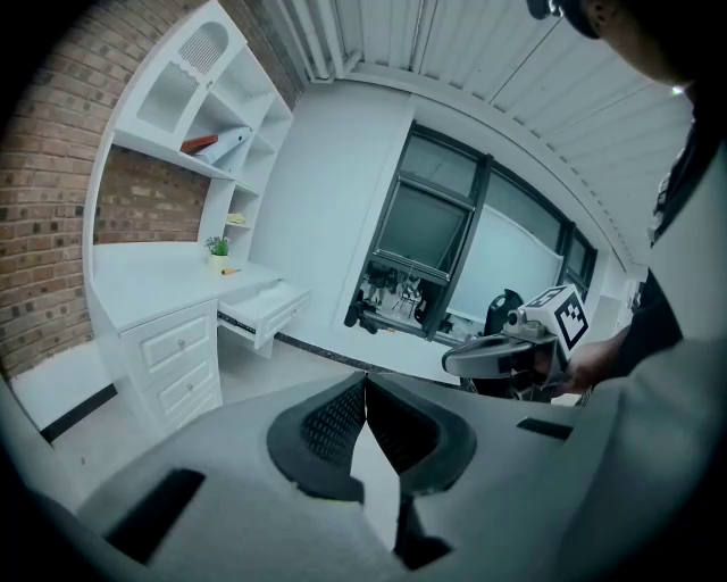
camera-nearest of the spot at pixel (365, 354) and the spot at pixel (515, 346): spot at pixel (515, 346)
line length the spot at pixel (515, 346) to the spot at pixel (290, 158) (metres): 1.80
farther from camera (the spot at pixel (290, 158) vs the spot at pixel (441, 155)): spot at pixel (441, 155)
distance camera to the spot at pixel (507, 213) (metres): 1.58
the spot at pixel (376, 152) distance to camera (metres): 1.23
